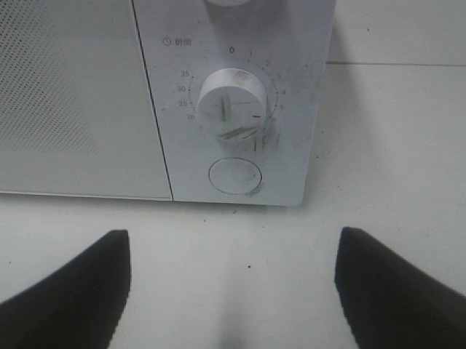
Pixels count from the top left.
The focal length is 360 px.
**If you convert top-origin pixel y to y-up coordinates using y' = height - y, which has the smaller y', the timer knob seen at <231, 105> or the round button seen at <231, 174>?**
the round button

**Suppose the image is rotated 180 degrees. Which of the timer knob or the round button seen at <231, 174> would end up nearer the top edge?**
the round button

**If the microwave seen at <151, 99> were knocked straight sideways toward the closer of the photo's left and right edges, which edge would it head for, right or left?**
left

